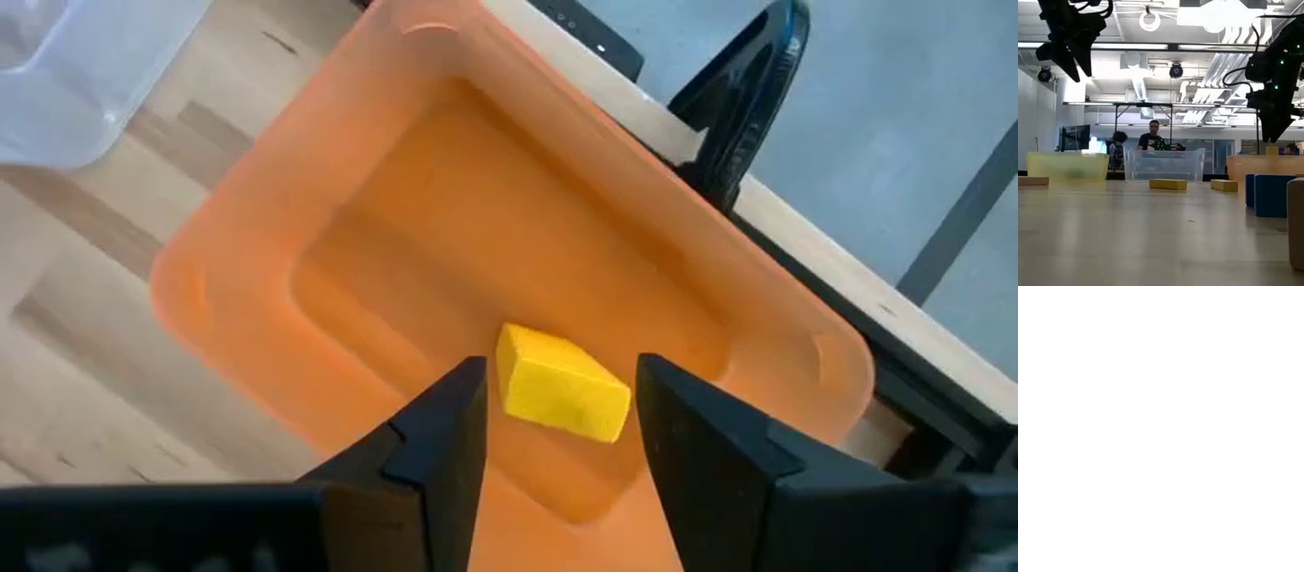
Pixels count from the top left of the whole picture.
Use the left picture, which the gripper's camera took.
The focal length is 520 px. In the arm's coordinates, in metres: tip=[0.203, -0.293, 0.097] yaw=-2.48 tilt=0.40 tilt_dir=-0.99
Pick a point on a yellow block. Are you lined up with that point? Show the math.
Yellow block: at (560, 382)
Where the gripper would land: (561, 367)
Error right in the picture ≈ 0.000 m
Error up in the picture ≈ -0.004 m
Picture right, in the arm's axes = (cos(yaw), sin(yaw)) = (cos(-2.48), sin(-2.48)) = (-0.789, -0.614)
Picture up, in the arm's axes = (-sin(yaw), cos(yaw)) = (0.614, -0.789)
Move = error right × picture right + error up × picture up = 0.000 × (-0.789, -0.614) + (-0.004) × (0.614, -0.789) = (-0.002, 0.003) m
New position = tip + move = (0.203, -0.293) + (-0.002, 0.003) = (0.201, -0.290) m
Length of the move = √((-0.002)² + 0.003²) = 0.004 m
Lined up (within 0.02 m)? 0.004 < 0.02, so yes
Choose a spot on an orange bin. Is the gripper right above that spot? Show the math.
Orange bin: at (320, 239)
Where the gripper would land: (561, 367)
Error right in the picture ≈ -0.089 m
Error up in the picture ≈ 0.042 m
Picture right, in the arm's axes = (cos(yaw), sin(yaw)) = (cos(-2.48), sin(-2.48)) = (-0.789, -0.614)
Picture up, in the arm's axes = (-sin(yaw), cos(yaw)) = (0.614, -0.789)
Move = error right × picture right + error up × picture up = -0.089 × (-0.789, -0.614) + 0.042 × (0.614, -0.789) = (0.096, 0.022) m
New position = tip + move = (0.203, -0.293) + (0.096, 0.022) = (0.299, -0.271) m
Length of the move = √(0.096² + 0.022²) = 0.098 m
Lined up (within 0.02 m)? 0.098 ≥ 0.02, so no
